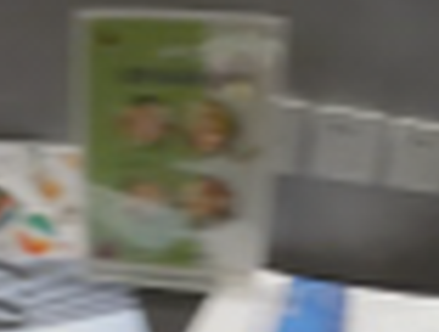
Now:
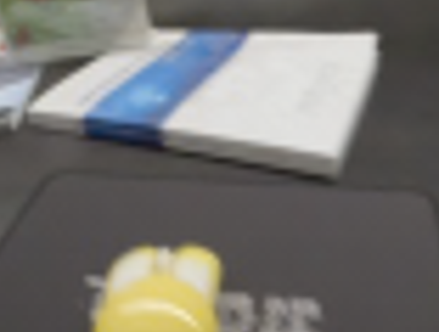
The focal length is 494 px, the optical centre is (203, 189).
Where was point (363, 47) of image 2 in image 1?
out of view
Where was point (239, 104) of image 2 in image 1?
out of view
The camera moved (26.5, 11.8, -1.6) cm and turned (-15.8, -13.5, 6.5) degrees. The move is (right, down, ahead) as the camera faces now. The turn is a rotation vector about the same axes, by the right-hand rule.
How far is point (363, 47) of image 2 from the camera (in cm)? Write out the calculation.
Match in image 1: out of view, so can't triangulate
Estimated depth ≈ 48.3 cm
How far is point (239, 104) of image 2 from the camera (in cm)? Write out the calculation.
Match in image 1: out of view, so can't triangulate
Estimated depth ≈ 42.5 cm
